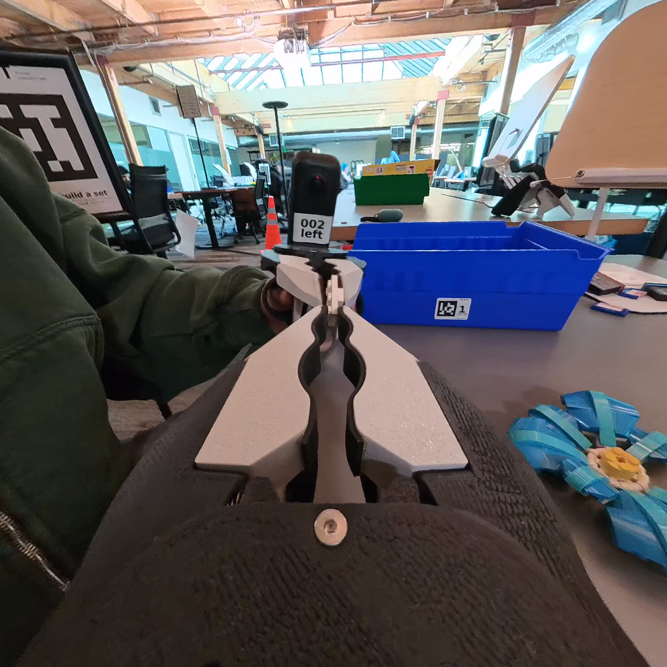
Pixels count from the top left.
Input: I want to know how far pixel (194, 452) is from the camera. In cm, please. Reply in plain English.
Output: I'd estimate 6.7 cm.
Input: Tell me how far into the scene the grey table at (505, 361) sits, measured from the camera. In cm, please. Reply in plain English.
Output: Roughly 29.9 cm.
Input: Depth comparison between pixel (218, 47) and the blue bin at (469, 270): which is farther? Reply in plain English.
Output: Pixel (218, 47) is more distant.
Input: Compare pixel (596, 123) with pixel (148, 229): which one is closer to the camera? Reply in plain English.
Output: Pixel (596, 123) is closer.
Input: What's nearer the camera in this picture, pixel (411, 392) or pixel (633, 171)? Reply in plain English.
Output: It looks like pixel (411, 392) is nearer.
